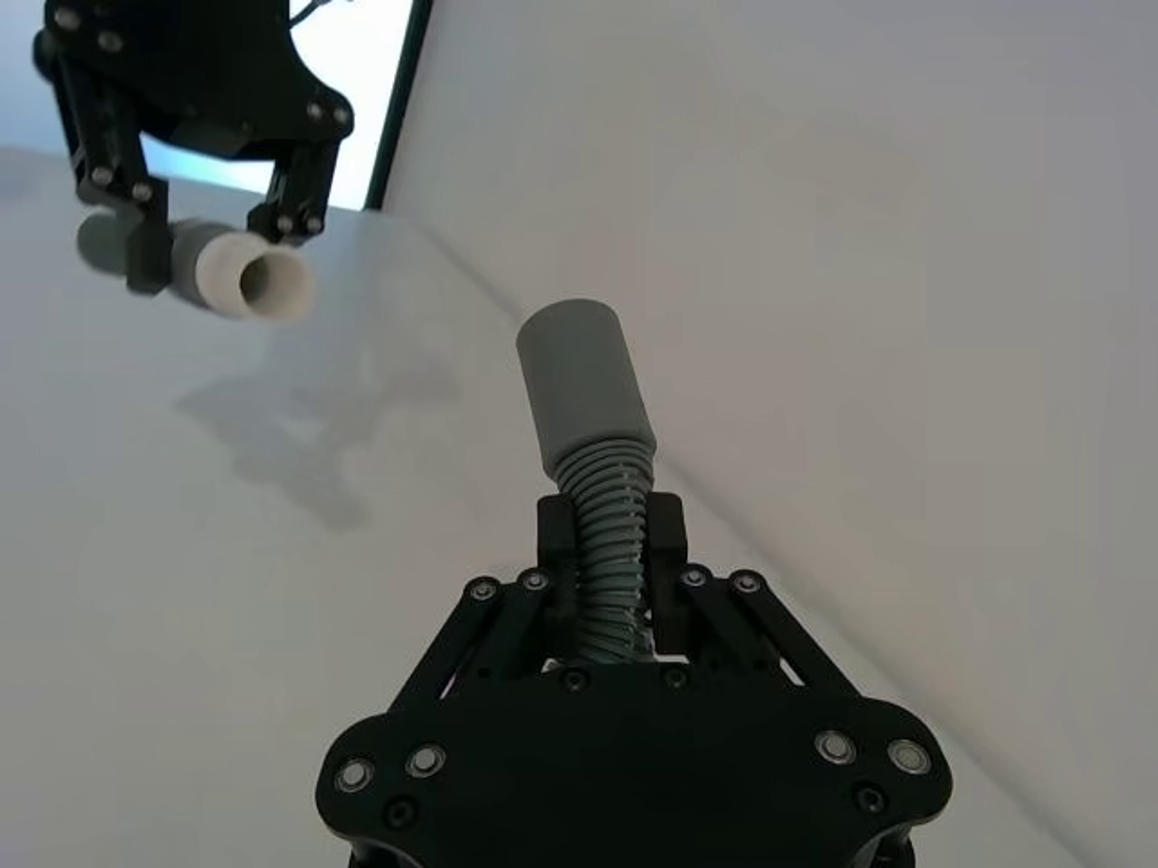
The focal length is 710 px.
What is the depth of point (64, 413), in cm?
38.9
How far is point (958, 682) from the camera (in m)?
0.426
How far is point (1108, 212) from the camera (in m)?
0.380
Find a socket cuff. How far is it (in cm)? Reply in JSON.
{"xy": [583, 382], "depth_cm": 17.9}
